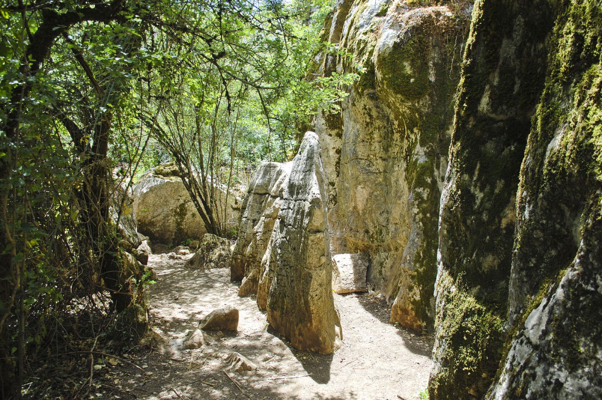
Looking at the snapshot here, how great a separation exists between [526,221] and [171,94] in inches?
180

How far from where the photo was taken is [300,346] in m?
4.59

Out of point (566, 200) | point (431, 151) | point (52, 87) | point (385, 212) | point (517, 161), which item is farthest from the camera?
point (385, 212)

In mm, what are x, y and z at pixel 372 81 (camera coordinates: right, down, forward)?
(1284, -2112, 6801)

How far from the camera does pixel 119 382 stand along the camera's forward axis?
11.9ft

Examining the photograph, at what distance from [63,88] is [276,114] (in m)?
3.50

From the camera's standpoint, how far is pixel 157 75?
14.4 ft

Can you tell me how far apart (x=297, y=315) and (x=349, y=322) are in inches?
54.1

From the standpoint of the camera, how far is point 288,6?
25.5 ft

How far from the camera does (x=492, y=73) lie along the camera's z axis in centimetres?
233

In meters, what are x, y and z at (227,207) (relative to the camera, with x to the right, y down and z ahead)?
(-2.30, 0.24, 11.95)

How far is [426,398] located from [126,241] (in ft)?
16.9

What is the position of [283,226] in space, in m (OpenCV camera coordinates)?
(-0.25, 0.37, 5.32)

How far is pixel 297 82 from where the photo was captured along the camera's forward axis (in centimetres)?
583

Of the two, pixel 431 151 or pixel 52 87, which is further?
pixel 431 151

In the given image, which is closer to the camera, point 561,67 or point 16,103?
point 561,67

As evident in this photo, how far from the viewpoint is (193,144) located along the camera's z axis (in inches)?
408

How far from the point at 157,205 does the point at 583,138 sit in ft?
36.6

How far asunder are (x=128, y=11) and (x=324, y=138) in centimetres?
530

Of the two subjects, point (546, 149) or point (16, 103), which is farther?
point (16, 103)

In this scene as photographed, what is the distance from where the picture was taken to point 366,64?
270 inches

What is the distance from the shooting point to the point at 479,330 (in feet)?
7.05

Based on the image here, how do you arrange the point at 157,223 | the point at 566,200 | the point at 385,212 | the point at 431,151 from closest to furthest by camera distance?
the point at 566,200 < the point at 431,151 < the point at 385,212 < the point at 157,223
